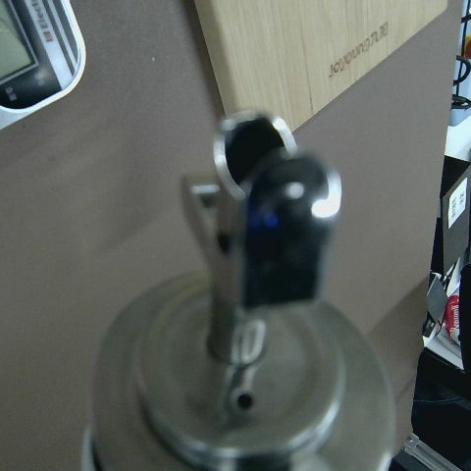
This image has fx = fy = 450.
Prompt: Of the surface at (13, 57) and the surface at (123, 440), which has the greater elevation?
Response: the surface at (123, 440)

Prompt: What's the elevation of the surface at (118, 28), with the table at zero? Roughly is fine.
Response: 0 inches

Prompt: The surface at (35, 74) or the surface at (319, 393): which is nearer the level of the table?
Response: the surface at (35, 74)

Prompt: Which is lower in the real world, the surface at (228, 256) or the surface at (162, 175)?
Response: the surface at (162, 175)

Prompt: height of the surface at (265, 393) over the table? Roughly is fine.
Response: 7 inches

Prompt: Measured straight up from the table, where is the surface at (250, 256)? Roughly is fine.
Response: 7 inches

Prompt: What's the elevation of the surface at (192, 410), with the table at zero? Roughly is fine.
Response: 6 inches

